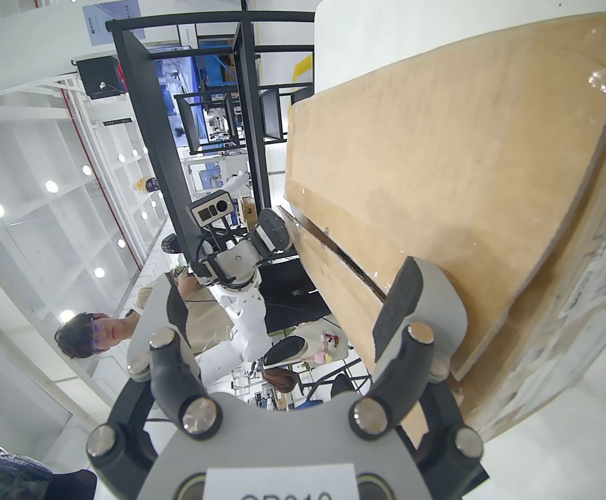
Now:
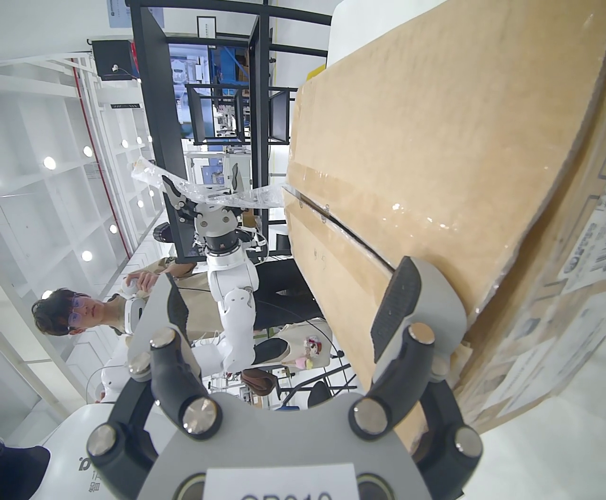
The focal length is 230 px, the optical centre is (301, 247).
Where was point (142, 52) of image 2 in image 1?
[128, 71]
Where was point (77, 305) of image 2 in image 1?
[97, 330]
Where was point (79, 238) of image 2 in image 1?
[89, 256]
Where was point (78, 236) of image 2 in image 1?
[89, 254]
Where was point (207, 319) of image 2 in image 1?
[224, 326]
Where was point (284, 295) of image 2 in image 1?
[296, 295]
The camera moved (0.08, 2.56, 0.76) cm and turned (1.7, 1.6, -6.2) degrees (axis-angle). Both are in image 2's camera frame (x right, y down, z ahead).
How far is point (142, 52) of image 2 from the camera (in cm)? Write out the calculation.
Same point in image 1: (128, 71)
Lens distortion: too large to triangulate
Estimated depth ≈ 57.4 cm
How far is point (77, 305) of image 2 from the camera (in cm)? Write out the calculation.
Same point in image 1: (97, 330)
Lens distortion: too large to triangulate
Estimated depth ≈ 84.4 cm
